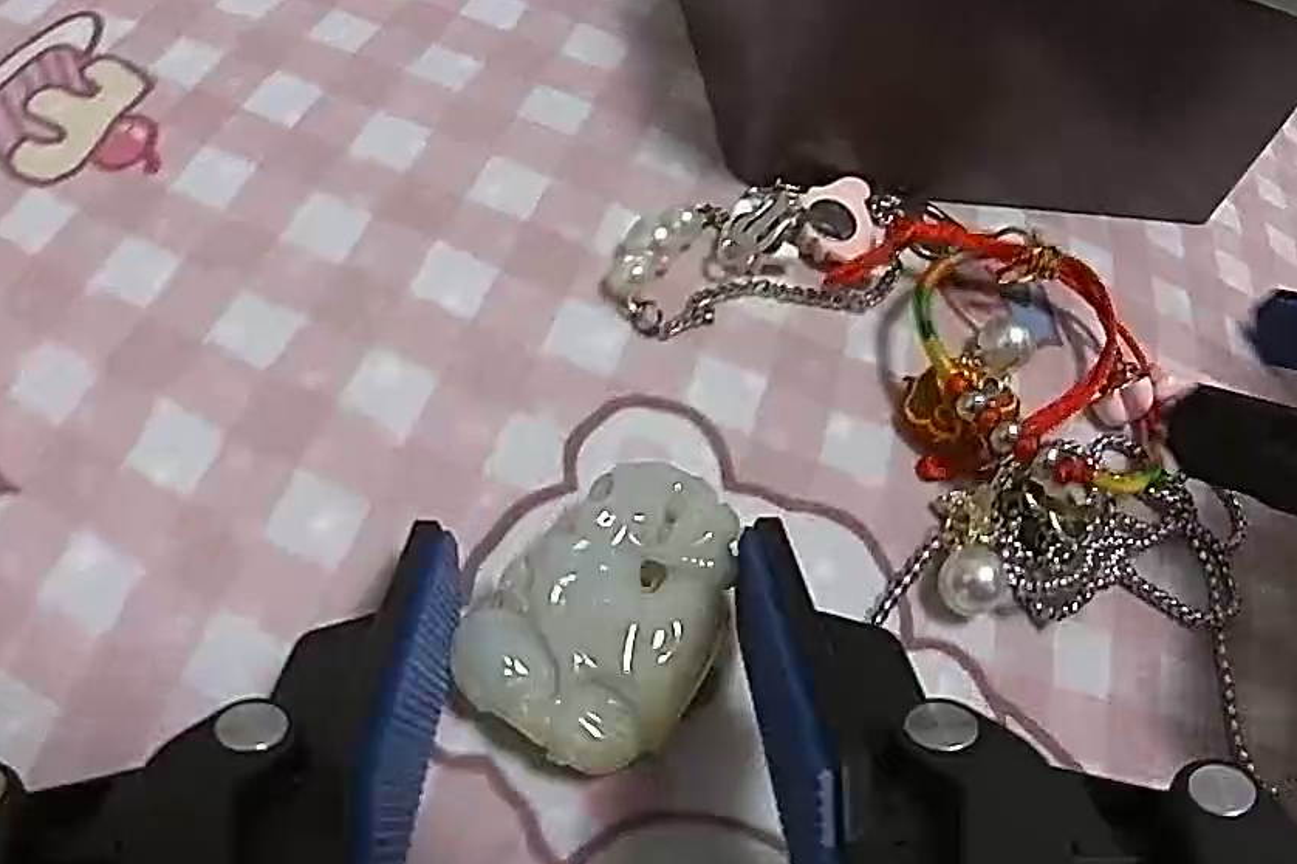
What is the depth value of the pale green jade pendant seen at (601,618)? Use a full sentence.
Relative to the camera, the pale green jade pendant seen at (601,618) sits at a depth of 12.1 cm.
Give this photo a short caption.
Gripper around a carved pale green piece
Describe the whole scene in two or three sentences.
A black gripper with blue pads is positioned around a glossy, pale green carved piece on a pink and white checked surface. To the right is a tangle of jewelry with silver chains, pearl-like beads and red cord. A dark, flat-sided object sits at the top right, and a cartoon dessert is printed at the top left.
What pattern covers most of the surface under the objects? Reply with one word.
Checkered
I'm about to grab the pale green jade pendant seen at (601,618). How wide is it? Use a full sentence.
From the image, the width of the pale green jade pendant seen at (601,618) is estimated at 3.1 cm.
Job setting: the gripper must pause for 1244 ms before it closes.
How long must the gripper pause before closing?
1244 ms
